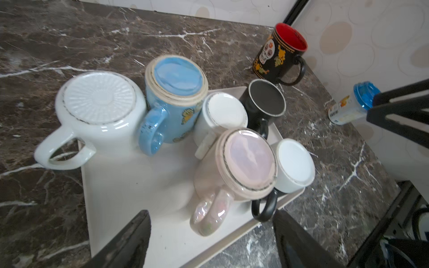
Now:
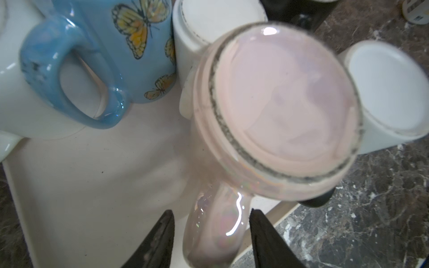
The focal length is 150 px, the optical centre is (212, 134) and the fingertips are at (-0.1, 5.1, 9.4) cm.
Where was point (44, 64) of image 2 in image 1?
[153, 126]
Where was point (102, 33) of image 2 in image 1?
[175, 115]
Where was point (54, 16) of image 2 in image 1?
[158, 107]
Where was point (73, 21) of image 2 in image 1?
[165, 109]
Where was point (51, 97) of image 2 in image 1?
[146, 139]
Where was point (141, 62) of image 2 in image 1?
[182, 125]
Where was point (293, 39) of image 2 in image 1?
[255, 137]
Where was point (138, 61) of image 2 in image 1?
[181, 125]
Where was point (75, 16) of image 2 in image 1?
[166, 107]
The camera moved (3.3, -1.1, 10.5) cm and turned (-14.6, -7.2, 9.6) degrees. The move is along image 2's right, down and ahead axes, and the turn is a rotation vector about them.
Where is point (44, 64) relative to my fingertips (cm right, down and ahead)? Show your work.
In image 1: (153, 126)
Lens distortion: small
With the camera's turn undone = (153, 126) rotated by (14.6, 7.2, -9.6) degrees = (168, 96)
Parallax in x = 168 - 44 = 124 px
Pixels from centre = 168 - 212 = -44 px
Depth = (focal length * move right - pixels from centre * move ahead) / parallax = (150 * 3.3 - (-44) * 10.5) / 124 = (495 - (-462)) / 124 = 957 / 124 = 7.7 cm
Right of the camera: about -8.7 cm
Down from the camera: about -3.4 cm
From the fingertips = (right, down, depth) - fingertips = (-8.7, -3.4, 7.7) - (-0.1, 5.1, 9.4) = (-8.6, -8.5, -1.7) cm
Between the fingers? no
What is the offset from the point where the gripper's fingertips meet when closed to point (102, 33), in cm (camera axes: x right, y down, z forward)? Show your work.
In image 1: (175, 115)
Lens distortion: small
With the camera's turn undone = (175, 115) rotated by (14.6, 7.2, -9.6) degrees = (187, 80)
Parallax in x = 187 - 102 = 85 px
Pixels from centre = 187 - 212 = -25 px
Depth = (focal length * move right - pixels from centre * move ahead) / parallax = (150 * 3.3 - (-25) * 10.5) / 85 = (495 - (-262.5)) / 85 = 757.5 / 85 = 8.9 cm
Right of the camera: about -6.6 cm
Down from the camera: about -5.6 cm
From the fingertips = (right, down, depth) - fingertips = (-6.6, -5.6, 8.9) - (-0.1, 5.1, 9.4) = (-6.5, -10.7, -0.5) cm
Between the fingers? no
